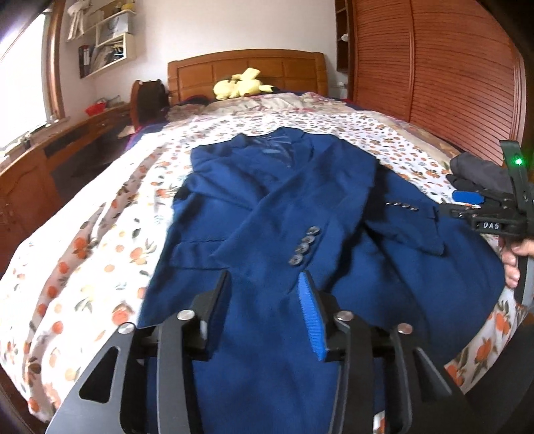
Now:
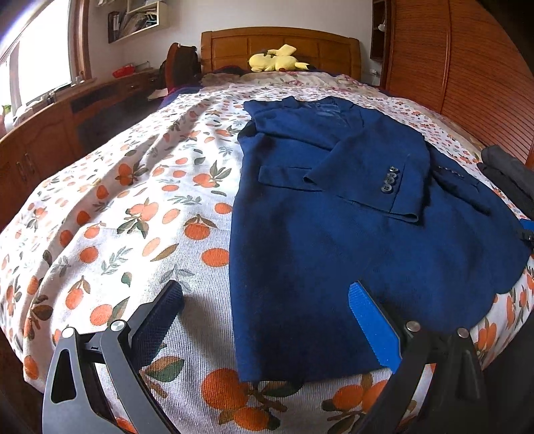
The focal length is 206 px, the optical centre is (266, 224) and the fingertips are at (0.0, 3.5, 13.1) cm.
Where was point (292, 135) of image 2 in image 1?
[219, 195]
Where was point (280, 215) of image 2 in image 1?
[179, 304]
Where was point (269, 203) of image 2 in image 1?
[171, 292]
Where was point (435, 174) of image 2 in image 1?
[368, 225]
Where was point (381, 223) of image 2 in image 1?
[279, 305]
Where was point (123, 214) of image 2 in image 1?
[79, 293]
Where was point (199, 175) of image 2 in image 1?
[135, 249]
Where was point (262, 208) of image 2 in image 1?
[164, 298]
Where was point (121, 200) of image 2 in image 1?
[78, 276]
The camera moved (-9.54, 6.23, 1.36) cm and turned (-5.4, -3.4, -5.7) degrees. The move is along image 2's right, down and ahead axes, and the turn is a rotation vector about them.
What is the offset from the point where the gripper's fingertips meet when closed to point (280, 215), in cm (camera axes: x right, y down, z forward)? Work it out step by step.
In image 1: (179, 304)
Lens distortion: too large to triangulate
Depth ≈ 17.9 cm
Right of the camera = (x − centre x) × depth ÷ focal length = (280 − 266) × 17.9 ÷ 206 = 1.2 cm
Down from the camera = (y − centre y) × depth ÷ focal length = (215 − 224) × 17.9 ÷ 206 = -0.8 cm
Offset = (right, down, depth) − fingertips = (1.2, -0.8, 17.9) − (0.0, 3.5, 13.1) = (1.2, -4.3, 4.8) cm
Between the fingers? no
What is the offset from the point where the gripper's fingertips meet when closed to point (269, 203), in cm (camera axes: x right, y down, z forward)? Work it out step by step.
In image 1: (171, 292)
Lens distortion: too large to triangulate
Depth ≈ 19.2 cm
Right of the camera = (x − centre x) × depth ÷ focal length = (269 − 266) × 19.2 ÷ 206 = 0.3 cm
Down from the camera = (y − centre y) × depth ÷ focal length = (203 − 224) × 19.2 ÷ 206 = -2.0 cm
Offset = (right, down, depth) − fingertips = (0.3, -2.0, 19.2) − (0.0, 3.5, 13.1) = (0.3, -5.5, 6.1) cm
Between the fingers? no
